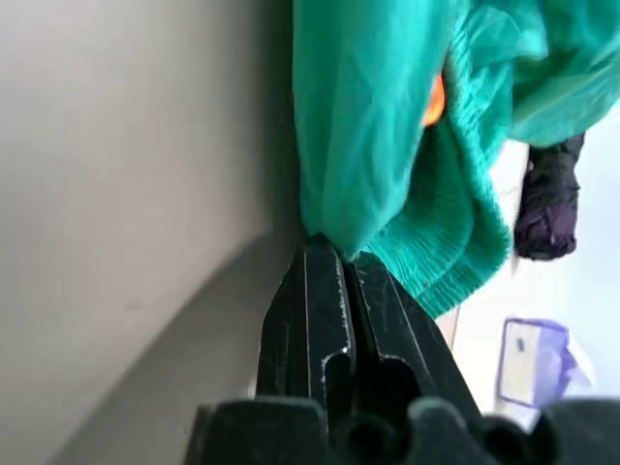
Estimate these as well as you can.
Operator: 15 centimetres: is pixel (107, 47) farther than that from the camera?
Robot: nope
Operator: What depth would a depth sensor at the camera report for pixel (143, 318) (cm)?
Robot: 7.3 centimetres
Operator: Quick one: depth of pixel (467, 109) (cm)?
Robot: 10.4 centimetres
